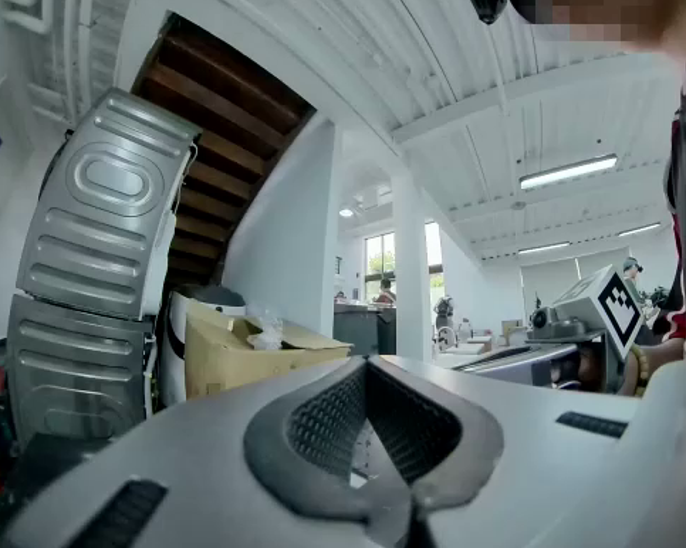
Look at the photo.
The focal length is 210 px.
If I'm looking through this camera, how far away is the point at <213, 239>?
6.9 ft
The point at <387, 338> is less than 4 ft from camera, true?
No
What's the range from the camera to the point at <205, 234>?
6.6 ft
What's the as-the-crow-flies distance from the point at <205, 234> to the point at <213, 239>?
0.3 ft
